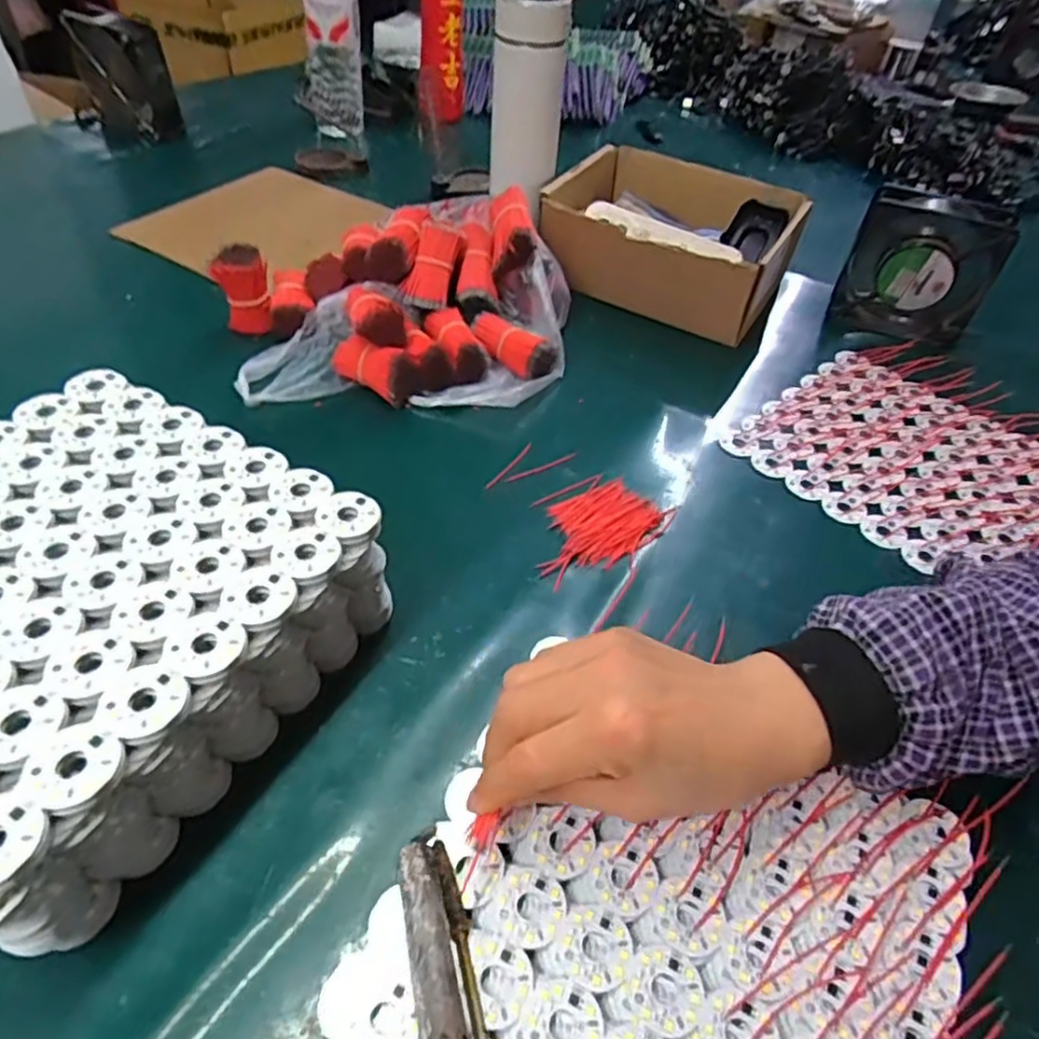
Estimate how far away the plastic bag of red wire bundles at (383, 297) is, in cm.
59.6
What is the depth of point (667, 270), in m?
0.636
